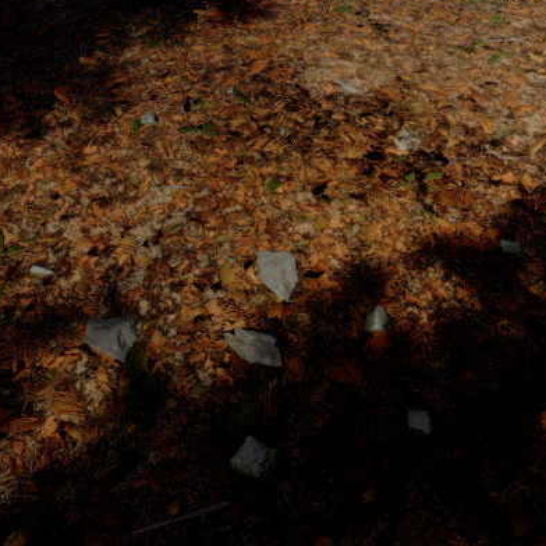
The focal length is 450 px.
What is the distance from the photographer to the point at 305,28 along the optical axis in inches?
83.7

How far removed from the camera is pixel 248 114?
1776 millimetres

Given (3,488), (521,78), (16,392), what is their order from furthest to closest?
(521,78), (16,392), (3,488)

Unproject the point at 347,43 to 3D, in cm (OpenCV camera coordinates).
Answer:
(37, -113, 207)

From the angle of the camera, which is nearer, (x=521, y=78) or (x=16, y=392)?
(x=16, y=392)

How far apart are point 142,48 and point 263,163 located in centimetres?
100

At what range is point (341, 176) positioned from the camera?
160 centimetres

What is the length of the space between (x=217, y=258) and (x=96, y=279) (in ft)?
1.15

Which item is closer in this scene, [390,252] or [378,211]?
[390,252]

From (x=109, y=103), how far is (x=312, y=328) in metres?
1.26

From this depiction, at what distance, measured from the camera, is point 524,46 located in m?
2.03

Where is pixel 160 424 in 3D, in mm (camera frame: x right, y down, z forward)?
(-270, 368, 1182)

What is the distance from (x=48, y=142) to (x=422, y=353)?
1501mm

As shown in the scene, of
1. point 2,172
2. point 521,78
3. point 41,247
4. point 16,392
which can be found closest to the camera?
point 16,392

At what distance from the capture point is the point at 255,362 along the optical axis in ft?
3.94

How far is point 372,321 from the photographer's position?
1241 millimetres

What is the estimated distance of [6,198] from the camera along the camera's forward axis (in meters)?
1.56

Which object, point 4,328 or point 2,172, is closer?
point 4,328

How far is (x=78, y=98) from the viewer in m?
1.86

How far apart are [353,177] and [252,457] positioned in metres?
0.96

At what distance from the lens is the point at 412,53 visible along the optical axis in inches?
78.7

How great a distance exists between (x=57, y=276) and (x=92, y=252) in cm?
11

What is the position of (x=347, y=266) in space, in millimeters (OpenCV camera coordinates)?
(238, -24, 1384)
